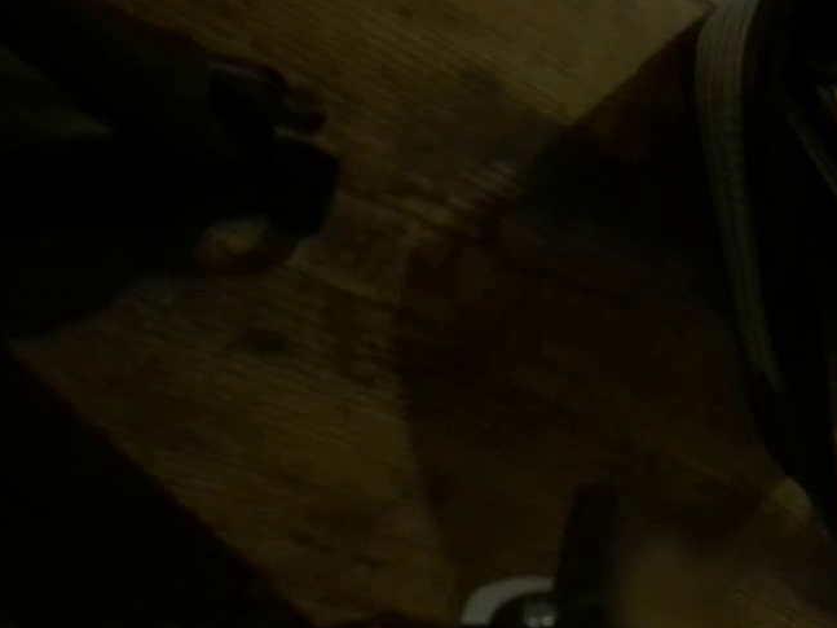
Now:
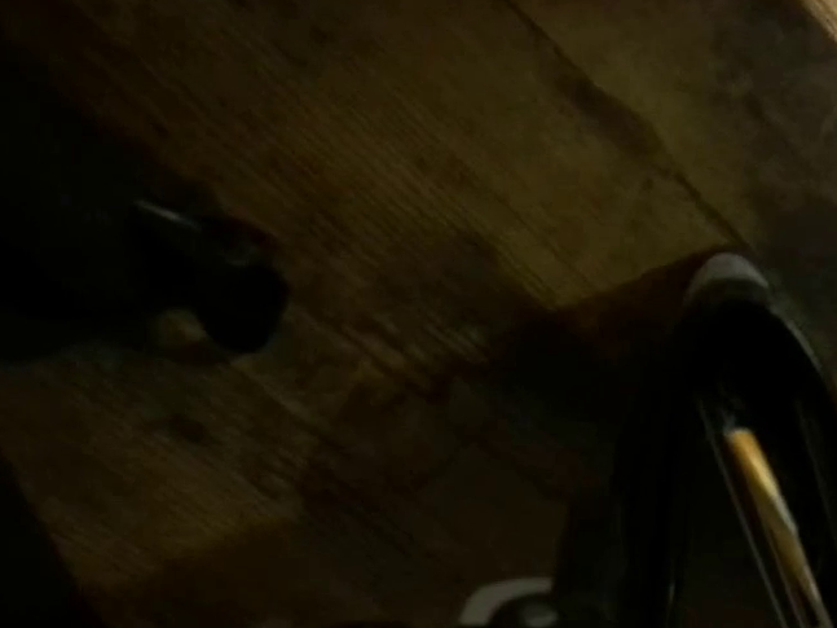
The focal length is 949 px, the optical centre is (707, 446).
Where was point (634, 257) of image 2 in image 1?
[626, 50]
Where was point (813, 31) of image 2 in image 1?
out of view
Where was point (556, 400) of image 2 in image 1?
[598, 211]
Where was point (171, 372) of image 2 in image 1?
[232, 289]
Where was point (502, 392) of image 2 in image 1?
[547, 218]
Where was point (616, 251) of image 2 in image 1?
[609, 49]
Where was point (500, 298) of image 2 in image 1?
[517, 125]
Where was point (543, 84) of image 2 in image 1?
out of view
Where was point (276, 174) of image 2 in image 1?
[270, 58]
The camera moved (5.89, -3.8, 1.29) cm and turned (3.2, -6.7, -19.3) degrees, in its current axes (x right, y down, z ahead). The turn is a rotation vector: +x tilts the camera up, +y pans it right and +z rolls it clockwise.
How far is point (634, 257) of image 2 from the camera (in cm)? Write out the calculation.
Same point in image 1: (626, 50)
Lens distortion: small
Corrected for the turn = (626, 50) rotated by (-3.2, 6.7, 19.3) degrees = (860, 122)
Shift in x = 860 - 634 = 226 px
Pixels from centre = 860 - 707 = 153 px
Depth = (focal length * move right - pixels from centre * move ahead) / shift = (949 * 5.89 - 153 * 1.29) / 226 = (5589.61 - 197.37) / 226 = 5392.24 / 226 = 23.9 cm
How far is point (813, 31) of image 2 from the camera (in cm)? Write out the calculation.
Same point in image 1: out of view, so can't triangulate
Estimated depth: about 23.1 cm
